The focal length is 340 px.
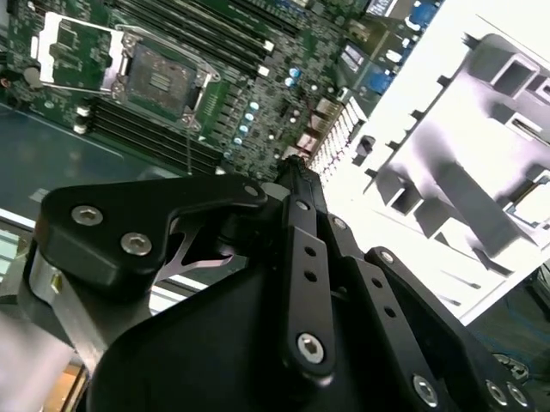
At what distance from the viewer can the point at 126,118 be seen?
35.1 centimetres

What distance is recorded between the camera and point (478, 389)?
7.7 centimetres

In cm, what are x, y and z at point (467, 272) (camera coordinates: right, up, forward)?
(27.0, -9.6, 46.9)

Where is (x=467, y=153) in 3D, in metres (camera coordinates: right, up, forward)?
(0.212, 0.055, 0.370)

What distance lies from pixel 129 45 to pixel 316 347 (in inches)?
13.07

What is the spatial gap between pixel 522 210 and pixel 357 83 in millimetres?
300

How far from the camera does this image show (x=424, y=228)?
0.397 m

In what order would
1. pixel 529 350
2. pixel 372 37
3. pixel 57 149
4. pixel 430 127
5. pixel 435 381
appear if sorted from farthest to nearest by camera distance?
pixel 529 350
pixel 430 127
pixel 57 149
pixel 372 37
pixel 435 381

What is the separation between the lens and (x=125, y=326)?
0.227ft

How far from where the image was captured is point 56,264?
7.2 centimetres

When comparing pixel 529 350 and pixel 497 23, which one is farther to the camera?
pixel 529 350

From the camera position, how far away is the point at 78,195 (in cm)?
8.0

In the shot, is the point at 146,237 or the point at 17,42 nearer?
the point at 146,237

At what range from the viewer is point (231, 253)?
0.370 feet

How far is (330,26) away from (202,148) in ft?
0.568

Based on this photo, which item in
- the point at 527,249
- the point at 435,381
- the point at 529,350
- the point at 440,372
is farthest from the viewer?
the point at 529,350

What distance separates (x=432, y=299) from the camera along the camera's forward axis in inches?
4.22

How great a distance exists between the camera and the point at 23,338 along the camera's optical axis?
398mm

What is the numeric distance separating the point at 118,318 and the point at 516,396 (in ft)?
0.307

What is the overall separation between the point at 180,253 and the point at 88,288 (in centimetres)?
3.1

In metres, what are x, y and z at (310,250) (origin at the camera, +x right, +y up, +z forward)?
(0.011, -0.013, 0.098)

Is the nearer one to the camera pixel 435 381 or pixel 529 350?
pixel 435 381

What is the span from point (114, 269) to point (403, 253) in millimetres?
441
